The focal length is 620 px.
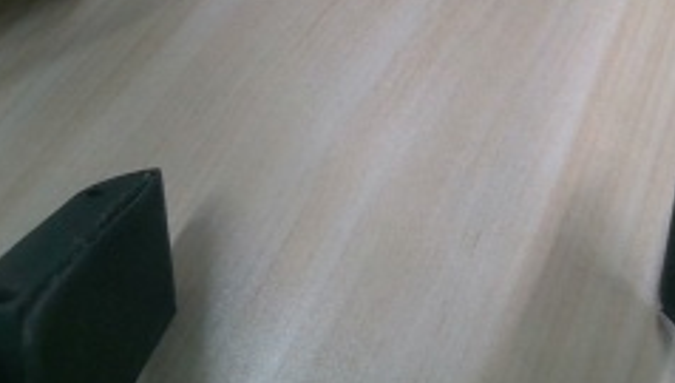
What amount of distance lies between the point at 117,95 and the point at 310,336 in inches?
2.43

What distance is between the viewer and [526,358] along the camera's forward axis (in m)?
0.102

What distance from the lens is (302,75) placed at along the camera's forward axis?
0.127m

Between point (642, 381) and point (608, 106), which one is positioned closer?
point (642, 381)

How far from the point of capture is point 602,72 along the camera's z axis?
129mm

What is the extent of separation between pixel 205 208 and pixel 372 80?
1.68 inches

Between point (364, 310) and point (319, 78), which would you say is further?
point (319, 78)

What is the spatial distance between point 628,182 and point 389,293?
2.05 inches

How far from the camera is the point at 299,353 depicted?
102 mm

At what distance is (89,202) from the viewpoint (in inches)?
2.93

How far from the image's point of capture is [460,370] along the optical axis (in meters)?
0.101

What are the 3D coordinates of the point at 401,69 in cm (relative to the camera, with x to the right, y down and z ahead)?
(1.3, -2.6, 12.8)

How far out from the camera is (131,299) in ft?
0.246

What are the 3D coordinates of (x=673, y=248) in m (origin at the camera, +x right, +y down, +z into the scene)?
(0.052, 0.009, 0.093)

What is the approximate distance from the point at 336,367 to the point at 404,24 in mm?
74

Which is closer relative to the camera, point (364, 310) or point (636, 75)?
point (364, 310)

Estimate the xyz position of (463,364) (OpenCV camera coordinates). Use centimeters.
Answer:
(2.1, 2.8, 10.2)

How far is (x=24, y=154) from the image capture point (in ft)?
0.384

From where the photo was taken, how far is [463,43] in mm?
131
